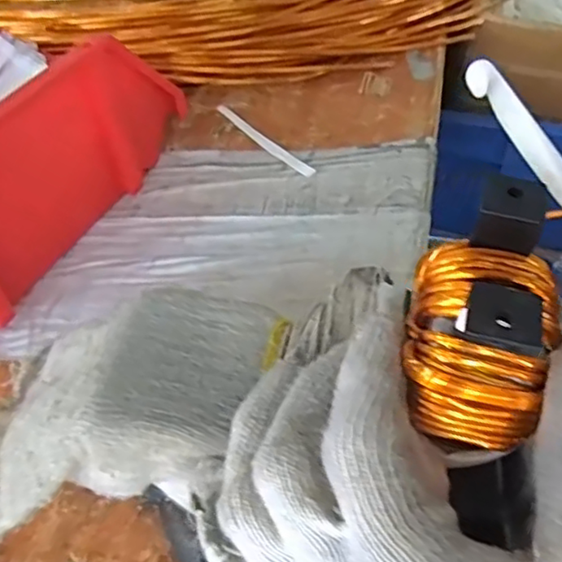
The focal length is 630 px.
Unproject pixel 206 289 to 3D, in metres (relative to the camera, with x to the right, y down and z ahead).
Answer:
(-0.048, 0.006, 0.430)

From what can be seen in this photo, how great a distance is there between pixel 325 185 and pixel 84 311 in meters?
0.204

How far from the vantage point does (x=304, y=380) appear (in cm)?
20.4

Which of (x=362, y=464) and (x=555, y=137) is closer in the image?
(x=362, y=464)

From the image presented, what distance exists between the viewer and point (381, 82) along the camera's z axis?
607 mm

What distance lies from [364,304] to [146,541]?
0.173 metres

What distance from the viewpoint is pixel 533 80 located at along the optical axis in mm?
733

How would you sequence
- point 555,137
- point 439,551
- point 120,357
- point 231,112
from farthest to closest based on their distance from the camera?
point 555,137, point 231,112, point 120,357, point 439,551

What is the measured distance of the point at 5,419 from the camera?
29.2 cm

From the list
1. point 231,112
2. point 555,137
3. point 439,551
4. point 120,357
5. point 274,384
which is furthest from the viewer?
point 555,137

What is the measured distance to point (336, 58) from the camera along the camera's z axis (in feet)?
2.031

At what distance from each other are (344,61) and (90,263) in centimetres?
32.1

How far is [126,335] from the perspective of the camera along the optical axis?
26.4 cm

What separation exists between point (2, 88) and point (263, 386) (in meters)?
0.393

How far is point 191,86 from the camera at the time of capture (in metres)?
0.585

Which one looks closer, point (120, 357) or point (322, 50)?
point (120, 357)

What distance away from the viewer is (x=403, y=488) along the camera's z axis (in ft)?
0.525

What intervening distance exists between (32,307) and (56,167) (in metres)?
0.092

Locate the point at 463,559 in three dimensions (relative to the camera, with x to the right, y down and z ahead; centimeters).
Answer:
(4.7, 7.1, 15.1)

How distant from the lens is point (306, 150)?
0.533 metres

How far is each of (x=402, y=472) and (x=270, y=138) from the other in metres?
0.415

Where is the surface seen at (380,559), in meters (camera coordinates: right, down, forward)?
(0.025, 0.071, 0.152)

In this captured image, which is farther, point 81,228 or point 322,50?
point 322,50
